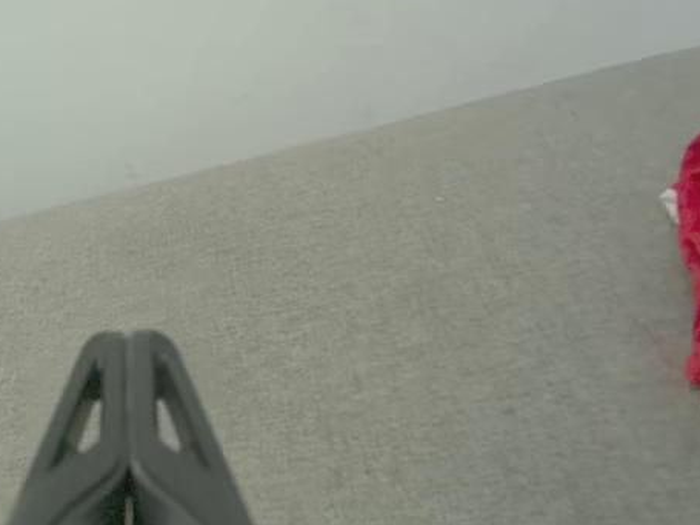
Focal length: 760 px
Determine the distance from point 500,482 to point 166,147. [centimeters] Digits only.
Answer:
48
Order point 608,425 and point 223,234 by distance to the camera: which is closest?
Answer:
point 608,425
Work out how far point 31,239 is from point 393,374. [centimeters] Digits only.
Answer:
26
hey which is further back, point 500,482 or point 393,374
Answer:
point 393,374
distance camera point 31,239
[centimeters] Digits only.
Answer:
44
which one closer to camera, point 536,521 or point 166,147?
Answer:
point 536,521
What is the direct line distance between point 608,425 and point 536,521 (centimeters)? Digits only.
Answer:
5
